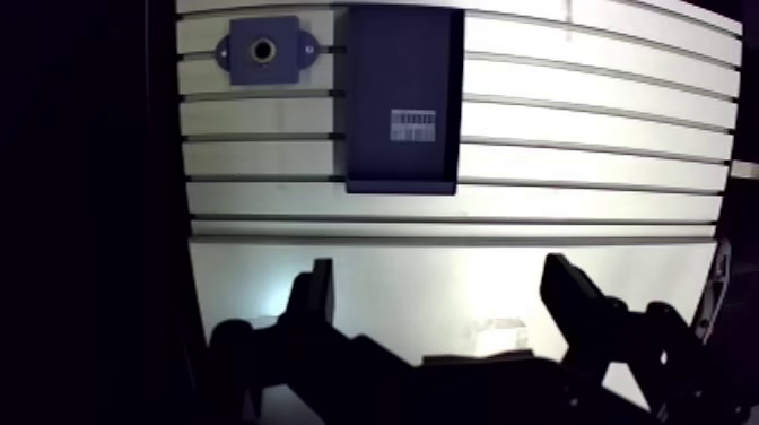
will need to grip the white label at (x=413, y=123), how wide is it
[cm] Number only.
3.6

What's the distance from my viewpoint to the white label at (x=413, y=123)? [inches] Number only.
18.9

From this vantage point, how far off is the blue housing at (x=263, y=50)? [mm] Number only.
439

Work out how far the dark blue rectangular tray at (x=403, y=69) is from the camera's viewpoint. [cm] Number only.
46.1

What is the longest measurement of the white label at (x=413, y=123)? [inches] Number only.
2.0

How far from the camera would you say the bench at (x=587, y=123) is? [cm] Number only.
48.5

